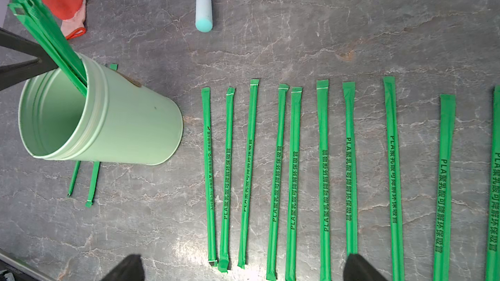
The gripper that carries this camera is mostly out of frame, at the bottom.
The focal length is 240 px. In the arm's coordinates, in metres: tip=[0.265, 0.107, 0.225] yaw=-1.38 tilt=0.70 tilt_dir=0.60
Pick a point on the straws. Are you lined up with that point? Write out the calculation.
Straws: at (323, 187)
Spot straight below the gripper: (296, 209)
Offset right in the picture ~ 0.034 m
Offset up in the picture ~ 0.026 m
Picture right, in the arm's axes = (cos(yaw), sin(yaw)) = (cos(-1.38), sin(-1.38)) = (0.190, -0.982)
Picture up, in the arm's axes = (-sin(yaw), cos(yaw)) = (0.982, 0.190)
Move = offset right * picture right + offset up * picture up = 0.034 * (0.190, -0.982) + 0.026 * (0.982, 0.190) = (0.032, -0.028) m
Goal = tip + move = (0.265, 0.107) + (0.032, -0.028) = (0.297, 0.079) m
Distance to move = sqrt(0.032**2 + (-0.028)**2) = 0.043 m
Lined up (within 0.02 m)? 0.043 >= 0.02, so no
